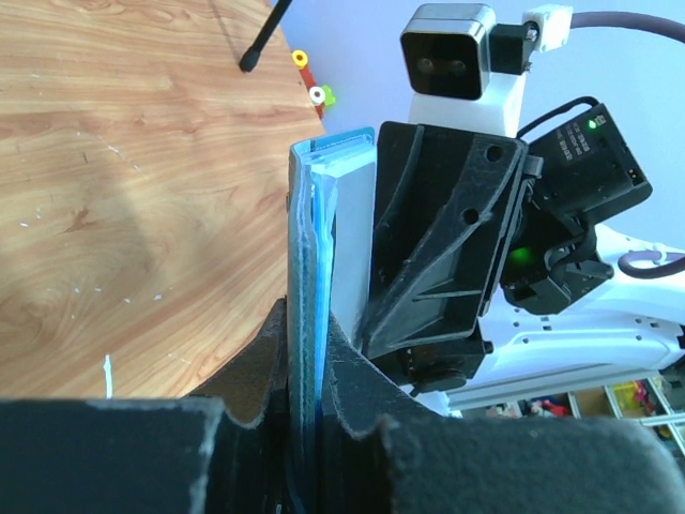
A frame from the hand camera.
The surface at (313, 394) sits 8 centimetres from the camera.
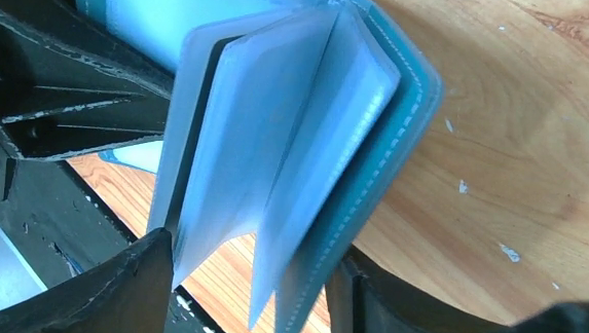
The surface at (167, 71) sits 15 centimetres from the camera.
